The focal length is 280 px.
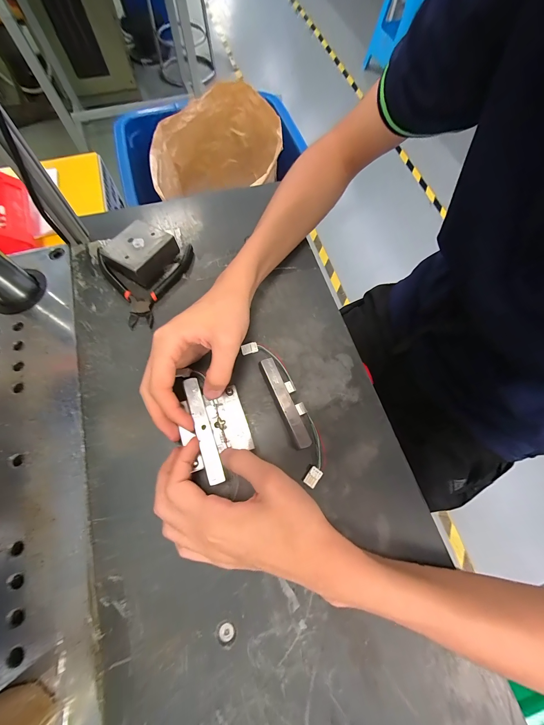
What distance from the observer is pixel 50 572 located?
0.770 ft

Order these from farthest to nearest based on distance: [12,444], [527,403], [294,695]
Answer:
1. [527,403]
2. [12,444]
3. [294,695]

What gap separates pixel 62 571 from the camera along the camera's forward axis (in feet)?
0.770

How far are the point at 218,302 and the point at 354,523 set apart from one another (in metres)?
0.238

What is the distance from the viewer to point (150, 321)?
0.321 meters

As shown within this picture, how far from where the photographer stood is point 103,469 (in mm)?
263

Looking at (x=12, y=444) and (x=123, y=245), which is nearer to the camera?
(x=12, y=444)

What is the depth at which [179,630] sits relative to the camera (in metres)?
0.223

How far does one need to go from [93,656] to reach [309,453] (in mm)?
230

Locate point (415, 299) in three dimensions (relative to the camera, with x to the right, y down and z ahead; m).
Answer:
(0.241, -0.106, 0.473)

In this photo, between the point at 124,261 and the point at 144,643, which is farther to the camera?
the point at 124,261

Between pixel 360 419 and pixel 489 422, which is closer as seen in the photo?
pixel 360 419

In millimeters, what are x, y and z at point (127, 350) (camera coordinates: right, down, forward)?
(-157, -13, 306)

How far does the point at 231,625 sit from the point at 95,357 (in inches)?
11.00

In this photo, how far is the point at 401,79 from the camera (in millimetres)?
265

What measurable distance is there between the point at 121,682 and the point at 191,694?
54 millimetres

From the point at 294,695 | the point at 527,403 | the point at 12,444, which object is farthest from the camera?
the point at 527,403

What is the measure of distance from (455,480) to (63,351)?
549 millimetres

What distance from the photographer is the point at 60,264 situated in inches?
13.82

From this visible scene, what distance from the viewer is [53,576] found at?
0.768 feet

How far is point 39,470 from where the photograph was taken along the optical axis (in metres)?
0.260

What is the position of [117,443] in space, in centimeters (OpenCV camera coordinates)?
(-14.8, 7.8, 27.1)

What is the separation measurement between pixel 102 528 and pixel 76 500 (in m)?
0.035
